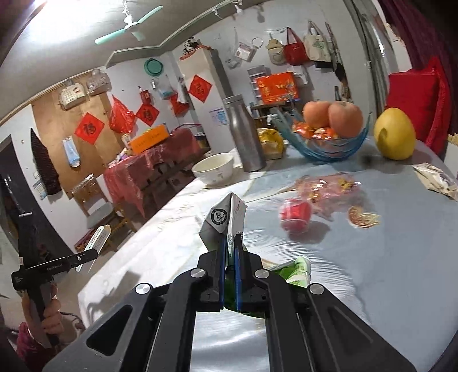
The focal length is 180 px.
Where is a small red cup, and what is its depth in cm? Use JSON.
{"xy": [294, 215], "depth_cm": 22.1}
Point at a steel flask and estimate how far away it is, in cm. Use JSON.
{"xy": [246, 134], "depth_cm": 42.4}
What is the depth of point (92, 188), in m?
1.669
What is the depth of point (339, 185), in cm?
23.6
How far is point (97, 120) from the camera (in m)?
1.645
